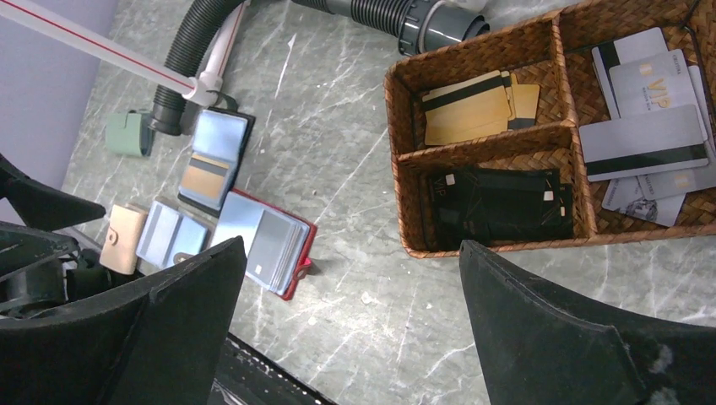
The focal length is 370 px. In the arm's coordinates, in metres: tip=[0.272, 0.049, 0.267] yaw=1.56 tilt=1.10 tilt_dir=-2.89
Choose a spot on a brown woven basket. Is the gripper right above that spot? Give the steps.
Brown woven basket: at (540, 46)
Spot straight below the gripper: (473, 256)
Offset right in the image ~ 0.078 m
Offset up in the image ~ 0.196 m
Image right, in the arm's axes = (cos(yaw), sin(yaw)) = (cos(1.56), sin(1.56)) = (0.011, 1.000)
Image up, in the arm's axes = (-sin(yaw), cos(yaw)) = (-1.000, 0.011)
Move = offset right * image right + offset up * image up = 0.078 * (0.011, 1.000) + 0.196 * (-1.000, 0.011) = (-0.195, 0.080) m
Target = tip + move = (0.272, 0.049) + (-0.195, 0.080) = (0.077, 0.129) m
Distance to move = sqrt((-0.195)**2 + 0.080**2) = 0.211 m
Lined up (within 0.02 m)? 0.211 >= 0.02, so no
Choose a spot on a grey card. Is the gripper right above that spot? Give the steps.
Grey card: at (649, 143)
Spot straight below the gripper: (473, 256)
Offset right in the image ~ 0.157 m
Offset up in the image ~ 0.098 m
Image right, in the arm's axes = (cos(yaw), sin(yaw)) = (cos(1.56), sin(1.56)) = (0.011, 1.000)
Image up, in the arm's axes = (-sin(yaw), cos(yaw)) = (-1.000, 0.011)
Move = offset right * image right + offset up * image up = 0.157 * (0.011, 1.000) + 0.098 * (-1.000, 0.011) = (-0.096, 0.158) m
Target = tip + move = (0.272, 0.049) + (-0.096, 0.158) = (0.176, 0.207) m
Distance to move = sqrt((-0.096)**2 + 0.158**2) = 0.185 m
Lined up (within 0.02 m)? 0.185 >= 0.02, so no
